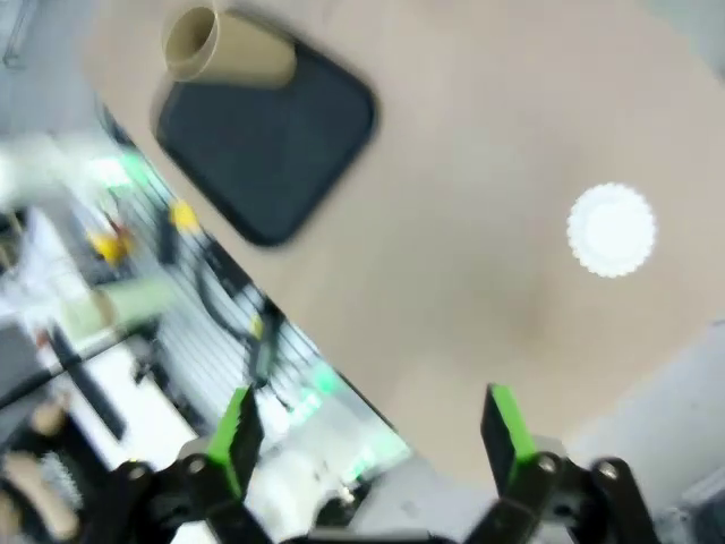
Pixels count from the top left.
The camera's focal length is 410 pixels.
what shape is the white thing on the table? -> it's round with a scalloped edge.
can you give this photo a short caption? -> robot gripper over a tan tabletop
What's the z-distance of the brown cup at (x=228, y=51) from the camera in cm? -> 34.8 cm
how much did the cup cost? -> i can't tell the cup's price from the photo.
